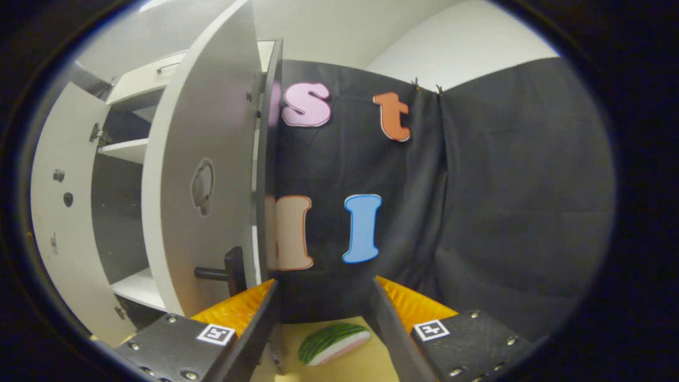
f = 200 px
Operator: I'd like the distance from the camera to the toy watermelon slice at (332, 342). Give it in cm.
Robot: 46 cm
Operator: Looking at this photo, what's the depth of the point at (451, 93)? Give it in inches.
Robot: 32 in
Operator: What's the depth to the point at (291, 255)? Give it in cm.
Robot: 64 cm
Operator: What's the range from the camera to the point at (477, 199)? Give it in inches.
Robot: 28 in
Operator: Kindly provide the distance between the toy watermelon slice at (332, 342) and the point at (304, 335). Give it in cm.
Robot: 22 cm
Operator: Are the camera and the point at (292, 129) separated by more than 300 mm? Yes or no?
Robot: yes
